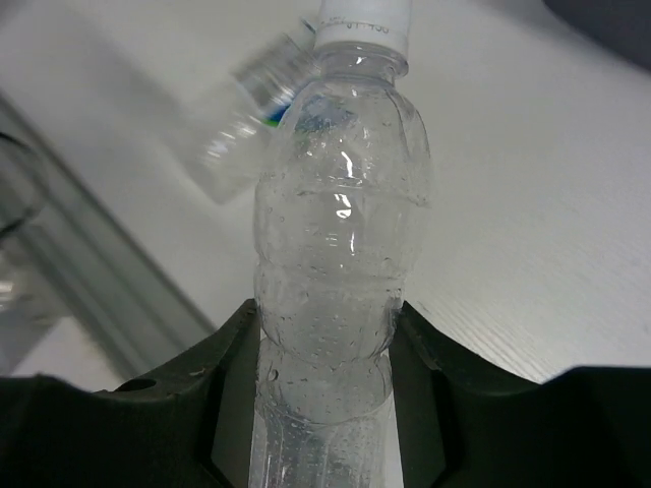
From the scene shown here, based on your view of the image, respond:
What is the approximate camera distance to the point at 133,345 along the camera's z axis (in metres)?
0.326

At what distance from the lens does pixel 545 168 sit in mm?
291

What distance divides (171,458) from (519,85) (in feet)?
1.122

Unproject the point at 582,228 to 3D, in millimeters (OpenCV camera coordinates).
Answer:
(175, -13, 275)

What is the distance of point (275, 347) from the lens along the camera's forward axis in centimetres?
12.6

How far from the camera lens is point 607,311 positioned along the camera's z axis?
26.0 centimetres

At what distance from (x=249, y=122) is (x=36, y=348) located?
26.6cm

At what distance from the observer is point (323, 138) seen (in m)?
0.123

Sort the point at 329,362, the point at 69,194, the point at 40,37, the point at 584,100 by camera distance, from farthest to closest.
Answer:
the point at 40,37 → the point at 69,194 → the point at 584,100 → the point at 329,362

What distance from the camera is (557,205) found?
28.2 cm

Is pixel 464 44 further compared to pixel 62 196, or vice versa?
pixel 62 196

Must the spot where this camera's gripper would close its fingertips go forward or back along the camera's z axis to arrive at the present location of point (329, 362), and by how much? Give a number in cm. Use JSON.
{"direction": "back", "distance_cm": 2.5}

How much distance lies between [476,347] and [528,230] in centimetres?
9.1

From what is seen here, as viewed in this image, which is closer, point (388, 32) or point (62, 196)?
point (388, 32)

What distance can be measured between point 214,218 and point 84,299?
0.447 feet

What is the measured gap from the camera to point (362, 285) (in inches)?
4.84

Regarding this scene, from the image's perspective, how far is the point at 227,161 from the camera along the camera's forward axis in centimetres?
29.7

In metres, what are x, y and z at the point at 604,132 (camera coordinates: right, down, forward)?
(0.200, -0.083, 0.288)

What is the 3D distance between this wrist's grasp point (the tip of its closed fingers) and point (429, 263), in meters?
0.161

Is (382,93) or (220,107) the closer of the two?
(382,93)

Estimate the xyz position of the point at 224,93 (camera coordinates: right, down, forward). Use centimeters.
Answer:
(-7.7, -11.2, 28.9)

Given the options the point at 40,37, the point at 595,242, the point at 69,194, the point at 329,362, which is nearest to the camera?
the point at 329,362

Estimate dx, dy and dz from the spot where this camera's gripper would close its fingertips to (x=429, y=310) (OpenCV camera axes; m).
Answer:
(0.072, 0.022, 0.135)

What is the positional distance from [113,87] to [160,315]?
0.241 metres

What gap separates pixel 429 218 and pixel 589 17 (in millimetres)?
189

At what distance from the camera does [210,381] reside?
79 millimetres

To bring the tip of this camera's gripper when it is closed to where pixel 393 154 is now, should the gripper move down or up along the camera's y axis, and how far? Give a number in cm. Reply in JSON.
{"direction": "up", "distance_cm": 5.2}
